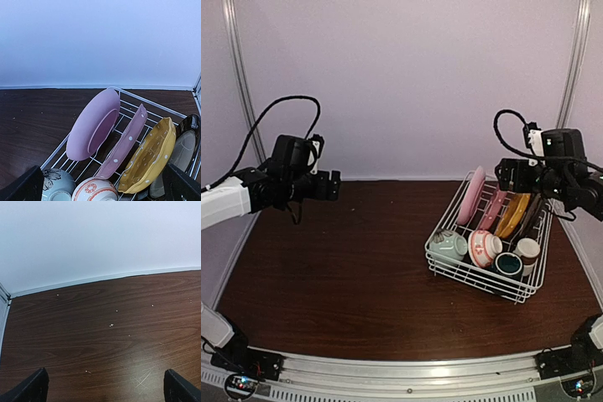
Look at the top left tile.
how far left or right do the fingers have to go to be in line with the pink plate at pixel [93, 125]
left: 1.7 centimetres
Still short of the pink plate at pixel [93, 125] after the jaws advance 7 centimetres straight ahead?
yes
